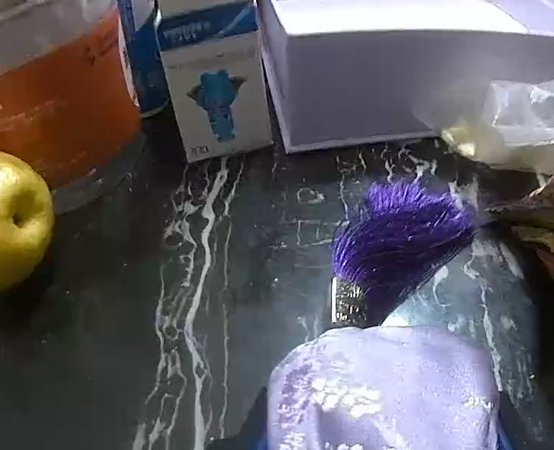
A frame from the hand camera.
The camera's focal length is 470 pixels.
What's the camera depth reading for the black marble table @ (117, 373) (centimeters)? Return JSON.
Answer: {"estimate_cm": 14.2}
What distance is the point at (211, 4) from the camera at (centimeters)? Return JSON.
Answer: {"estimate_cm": 16.6}
Which one's nearer, the open lilac box @ (427, 70) or the point at (335, 423)? Return JSON.
Answer: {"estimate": "point at (335, 423)"}
Please tell me the depth of the point at (98, 5) as seen from the camera. (in centimeters) Return JSON.
Answer: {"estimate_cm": 16.4}
dist the open lilac box @ (427, 70) to the black marble table @ (117, 373) (centimeters)? Return JSON.
Answer: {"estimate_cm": 17.3}
If I'm looking through this camera, how far away is the point at (39, 208) (centimeters)? Return JSON.
Answer: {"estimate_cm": 16.2}
Of the two, the point at (258, 372) and the point at (427, 3), which one is farther back? Return JSON.
Answer: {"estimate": "point at (427, 3)"}
